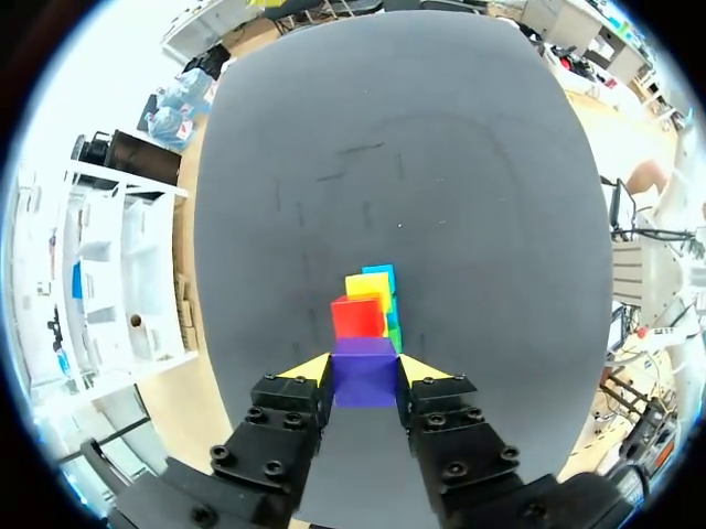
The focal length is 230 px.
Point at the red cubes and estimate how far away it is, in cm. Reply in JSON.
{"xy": [357, 316], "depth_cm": 15.1}
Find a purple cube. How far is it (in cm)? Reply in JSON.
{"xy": [364, 381], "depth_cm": 10.1}
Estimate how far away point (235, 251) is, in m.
0.301
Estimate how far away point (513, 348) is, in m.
0.237
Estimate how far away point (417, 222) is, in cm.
25.7
